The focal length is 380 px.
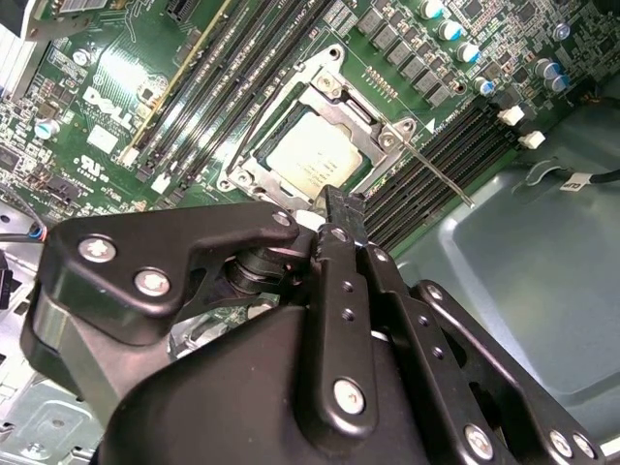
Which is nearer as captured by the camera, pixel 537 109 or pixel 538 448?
pixel 538 448

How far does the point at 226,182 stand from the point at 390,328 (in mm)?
156

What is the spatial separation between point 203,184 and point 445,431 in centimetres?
19.1

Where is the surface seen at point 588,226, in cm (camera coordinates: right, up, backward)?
(12.7, 0.2, -17.2)

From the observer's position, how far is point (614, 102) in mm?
185

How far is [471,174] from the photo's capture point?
226 millimetres

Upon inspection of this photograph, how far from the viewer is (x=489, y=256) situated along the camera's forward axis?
0.207m

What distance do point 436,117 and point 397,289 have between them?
133 millimetres

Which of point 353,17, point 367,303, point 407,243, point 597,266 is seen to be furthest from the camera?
point 407,243

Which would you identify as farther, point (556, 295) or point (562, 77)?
point (562, 77)

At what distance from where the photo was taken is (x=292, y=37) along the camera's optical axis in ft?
0.603

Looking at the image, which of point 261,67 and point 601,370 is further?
point 261,67

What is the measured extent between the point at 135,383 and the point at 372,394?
0.132ft

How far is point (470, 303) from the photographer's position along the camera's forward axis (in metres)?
0.195

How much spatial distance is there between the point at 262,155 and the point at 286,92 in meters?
0.036

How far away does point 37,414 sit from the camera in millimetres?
206

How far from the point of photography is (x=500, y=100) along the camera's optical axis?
7.40 inches

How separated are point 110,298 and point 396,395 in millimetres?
57

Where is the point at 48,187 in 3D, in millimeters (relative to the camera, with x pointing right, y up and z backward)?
(-152, 25, -222)

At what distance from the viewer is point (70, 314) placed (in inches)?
2.68

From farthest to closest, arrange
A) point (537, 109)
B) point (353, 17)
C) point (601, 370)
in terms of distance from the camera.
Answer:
1. point (537, 109)
2. point (353, 17)
3. point (601, 370)

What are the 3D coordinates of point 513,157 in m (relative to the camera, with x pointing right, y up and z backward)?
(0.119, 0.042, -0.221)

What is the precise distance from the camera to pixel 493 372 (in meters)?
0.099
